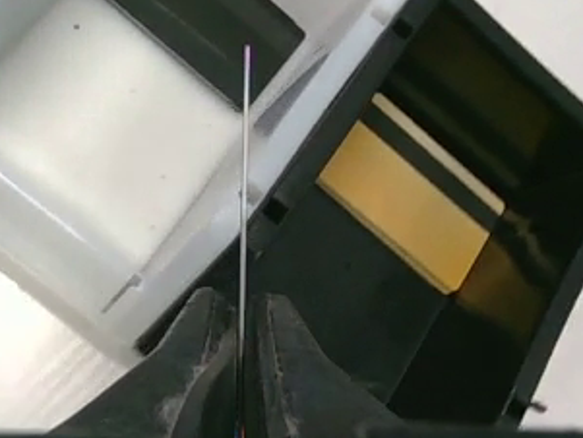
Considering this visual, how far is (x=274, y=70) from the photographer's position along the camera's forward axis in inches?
13.52

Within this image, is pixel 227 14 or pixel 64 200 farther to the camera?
pixel 227 14

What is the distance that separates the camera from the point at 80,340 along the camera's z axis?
0.294 meters

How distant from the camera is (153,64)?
325 mm

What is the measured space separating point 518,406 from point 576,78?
8.54 inches

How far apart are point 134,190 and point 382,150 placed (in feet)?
0.382

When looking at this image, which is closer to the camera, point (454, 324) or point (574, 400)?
point (454, 324)

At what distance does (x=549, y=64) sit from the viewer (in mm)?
417

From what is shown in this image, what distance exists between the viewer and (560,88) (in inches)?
12.32

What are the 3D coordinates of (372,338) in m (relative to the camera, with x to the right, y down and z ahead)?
(0.035, 0.052, 0.338)

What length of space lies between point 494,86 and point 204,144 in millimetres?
125

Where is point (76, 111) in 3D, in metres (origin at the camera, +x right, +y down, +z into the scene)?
(-0.089, -0.044, 0.308)

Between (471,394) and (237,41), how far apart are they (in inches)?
7.04

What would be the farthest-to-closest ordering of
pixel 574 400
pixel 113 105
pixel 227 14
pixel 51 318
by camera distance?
pixel 574 400
pixel 227 14
pixel 113 105
pixel 51 318

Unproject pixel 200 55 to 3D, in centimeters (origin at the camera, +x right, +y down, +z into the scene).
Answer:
(-4.0, -7.2, 33.0)

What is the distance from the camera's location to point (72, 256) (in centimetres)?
26.1

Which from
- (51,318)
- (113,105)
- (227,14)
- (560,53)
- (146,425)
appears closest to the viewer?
(146,425)

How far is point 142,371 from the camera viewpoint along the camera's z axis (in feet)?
0.321

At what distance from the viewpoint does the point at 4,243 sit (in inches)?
10.28

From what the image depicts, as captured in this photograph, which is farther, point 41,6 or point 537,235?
point 537,235

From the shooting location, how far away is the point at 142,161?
0.316 meters

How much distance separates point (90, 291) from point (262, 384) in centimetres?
18.4
